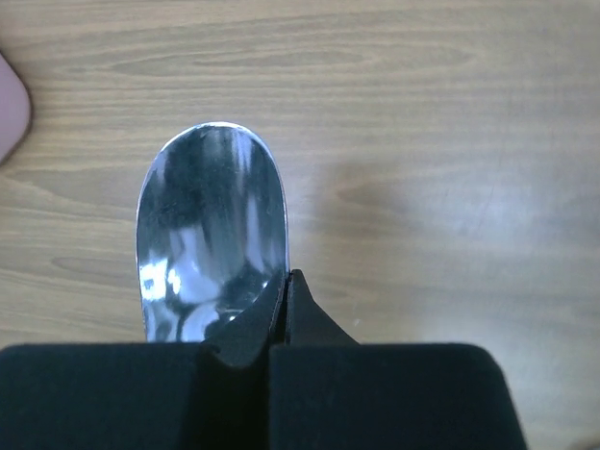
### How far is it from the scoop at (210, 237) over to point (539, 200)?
216 mm.

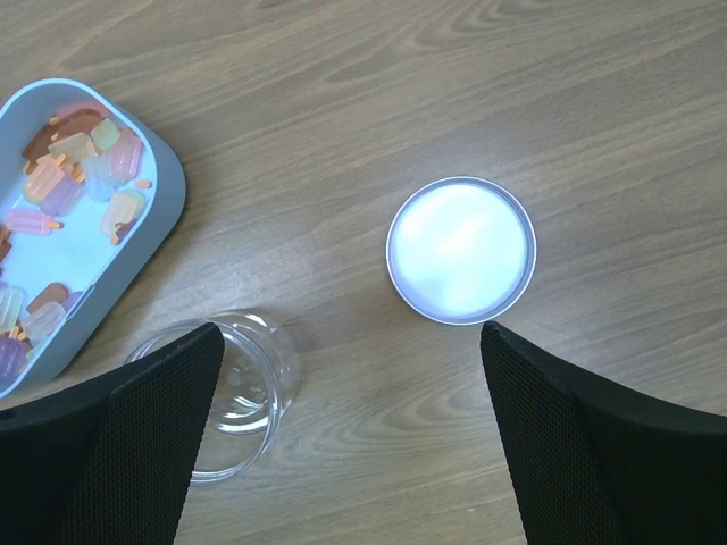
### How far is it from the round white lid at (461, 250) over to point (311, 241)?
91 mm.

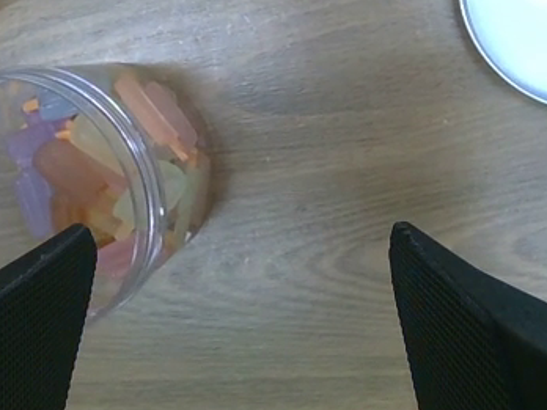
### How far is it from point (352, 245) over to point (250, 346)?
58 mm.

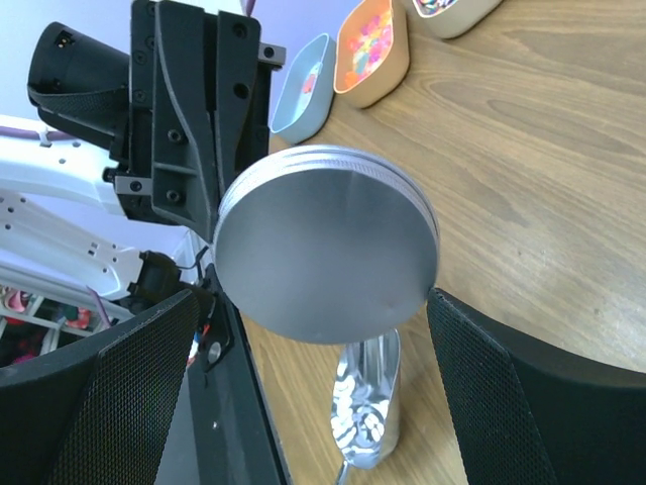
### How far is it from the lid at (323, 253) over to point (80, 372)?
79 mm.

